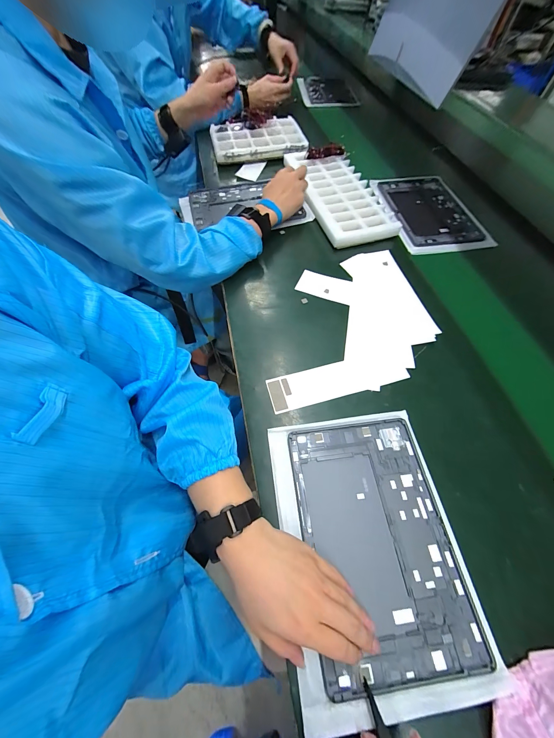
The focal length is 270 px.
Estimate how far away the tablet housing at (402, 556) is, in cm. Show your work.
Endpoints: (336, 427), (428, 683)
Physical size ≈ 32.3 cm
Size in pixels = √((428 − 336)² + (683 − 427)²) = 272 px
Depth = focal length × physical size ÷ size in pixels = 270 × 32.3 ÷ 272 = 32.1 cm
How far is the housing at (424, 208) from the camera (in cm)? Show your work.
Endpoints: (378, 181), (484, 240)
Physical size ≈ 29.4 cm
Size in pixels = √((484 − 378)² + (240 − 181)²) = 121 px
Depth = focal length × physical size ÷ size in pixels = 270 × 29.4 ÷ 121 = 65.6 cm
